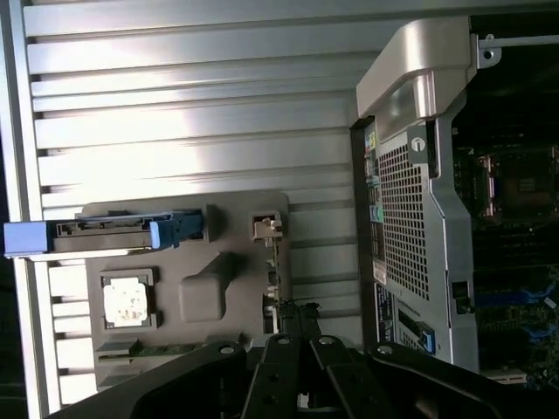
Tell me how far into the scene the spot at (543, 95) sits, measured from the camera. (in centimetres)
34.7

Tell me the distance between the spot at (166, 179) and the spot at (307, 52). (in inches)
7.9

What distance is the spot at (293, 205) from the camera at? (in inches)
14.5

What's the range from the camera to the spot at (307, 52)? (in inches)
14.3

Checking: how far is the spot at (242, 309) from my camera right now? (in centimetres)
36.5

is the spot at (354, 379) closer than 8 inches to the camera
yep

